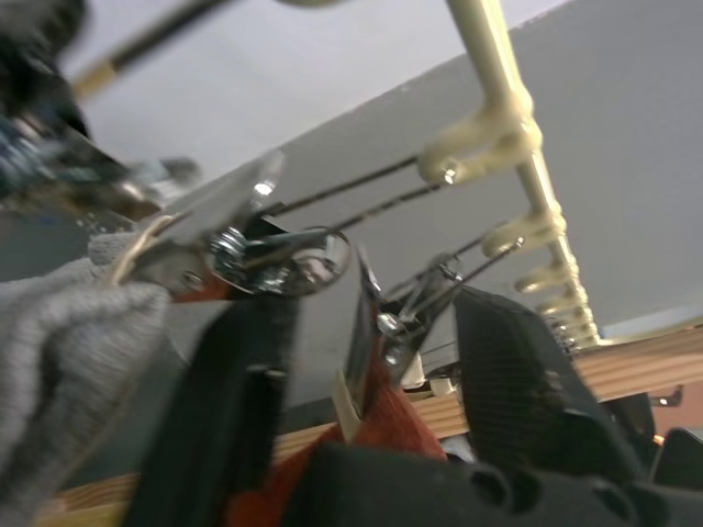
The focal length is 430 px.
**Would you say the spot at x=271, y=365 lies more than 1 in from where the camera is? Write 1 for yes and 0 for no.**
1

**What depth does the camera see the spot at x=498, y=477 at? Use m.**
0.050 m.

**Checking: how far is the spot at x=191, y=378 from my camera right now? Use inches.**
2.4 in.

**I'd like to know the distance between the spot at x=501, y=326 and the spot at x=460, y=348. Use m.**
0.011 m.

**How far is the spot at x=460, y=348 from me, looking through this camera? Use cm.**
9.3 cm.

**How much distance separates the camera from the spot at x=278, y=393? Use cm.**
6.7 cm.

